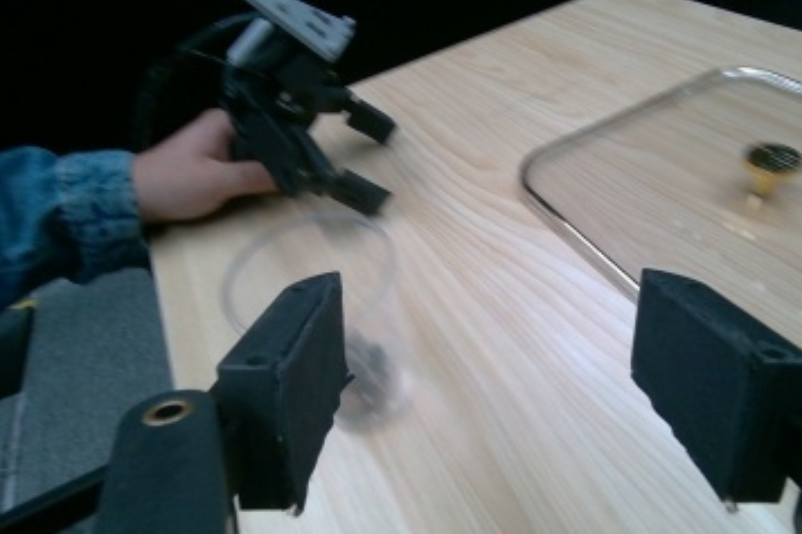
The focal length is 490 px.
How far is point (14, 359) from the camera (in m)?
1.181
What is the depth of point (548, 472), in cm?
21.9
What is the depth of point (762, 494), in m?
0.073
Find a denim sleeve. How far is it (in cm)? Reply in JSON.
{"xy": [57, 228], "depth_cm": 32.6}
